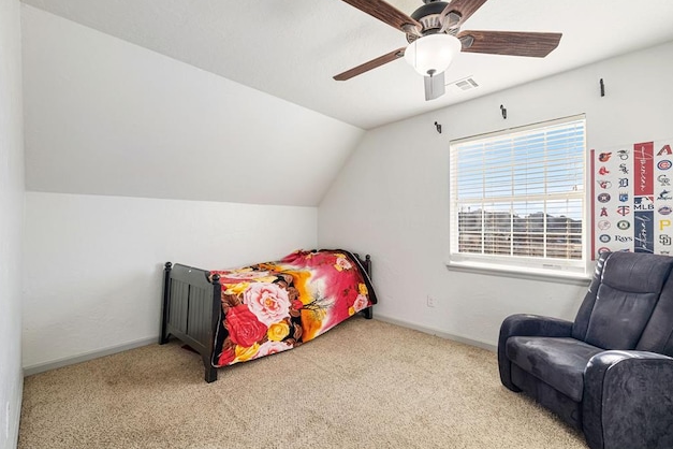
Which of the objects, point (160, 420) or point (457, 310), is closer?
point (160, 420)

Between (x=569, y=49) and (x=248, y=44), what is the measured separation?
2173mm

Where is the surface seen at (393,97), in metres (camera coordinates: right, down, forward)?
(0.53, -1.17, 2.88)

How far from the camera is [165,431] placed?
5.81 feet

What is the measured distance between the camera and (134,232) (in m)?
2.94

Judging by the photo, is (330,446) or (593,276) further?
(593,276)

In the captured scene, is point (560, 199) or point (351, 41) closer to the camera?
point (351, 41)

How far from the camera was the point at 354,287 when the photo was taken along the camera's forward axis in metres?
3.57

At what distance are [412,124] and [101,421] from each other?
355cm

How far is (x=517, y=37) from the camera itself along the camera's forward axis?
4.70 ft

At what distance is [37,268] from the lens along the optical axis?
245 centimetres

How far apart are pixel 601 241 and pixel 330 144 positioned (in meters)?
2.71

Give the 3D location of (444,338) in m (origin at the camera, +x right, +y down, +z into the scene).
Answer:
(1.09, 1.15, 3.14)

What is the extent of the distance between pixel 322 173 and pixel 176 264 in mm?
2020

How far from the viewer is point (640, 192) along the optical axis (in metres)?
2.18

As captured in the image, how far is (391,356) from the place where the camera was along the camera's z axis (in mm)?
2764

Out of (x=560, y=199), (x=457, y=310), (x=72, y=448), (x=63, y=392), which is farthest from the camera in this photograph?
(x=457, y=310)

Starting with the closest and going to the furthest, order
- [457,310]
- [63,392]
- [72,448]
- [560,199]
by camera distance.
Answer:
[72,448], [63,392], [560,199], [457,310]

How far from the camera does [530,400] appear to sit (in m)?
2.03

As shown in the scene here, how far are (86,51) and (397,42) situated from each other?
6.43 ft

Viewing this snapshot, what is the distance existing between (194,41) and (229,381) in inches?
92.7

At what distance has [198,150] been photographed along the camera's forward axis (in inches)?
115

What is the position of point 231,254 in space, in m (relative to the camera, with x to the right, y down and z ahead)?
(-1.22, 0.34, 3.63)
